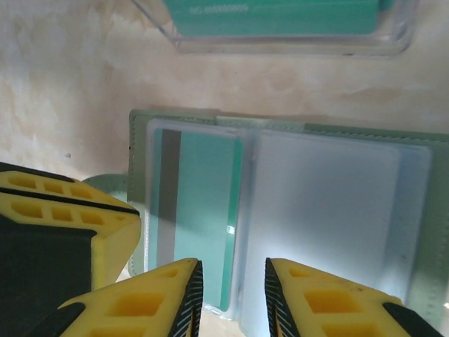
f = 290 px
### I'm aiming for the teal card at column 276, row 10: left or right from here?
Right.

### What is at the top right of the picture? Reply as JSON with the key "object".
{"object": "clear plastic case with something teal inside"}

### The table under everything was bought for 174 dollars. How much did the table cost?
174 dollars

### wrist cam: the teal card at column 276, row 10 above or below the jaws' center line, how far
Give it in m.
Up: 0.08 m.

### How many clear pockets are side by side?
Two

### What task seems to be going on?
Handling cards in a card holder

